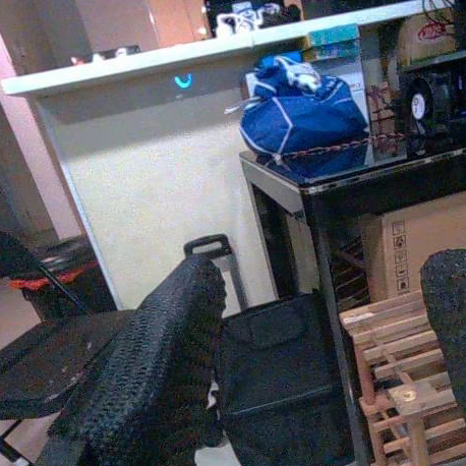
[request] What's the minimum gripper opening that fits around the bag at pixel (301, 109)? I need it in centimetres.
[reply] Approximately 26.9 centimetres.
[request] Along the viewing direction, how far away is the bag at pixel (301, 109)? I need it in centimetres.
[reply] Approximately 95.9 centimetres.
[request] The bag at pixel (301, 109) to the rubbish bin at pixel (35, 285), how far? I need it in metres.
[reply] Approximately 1.064 metres.
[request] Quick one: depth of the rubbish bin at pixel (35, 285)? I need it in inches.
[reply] Approximately 54.3 inches.
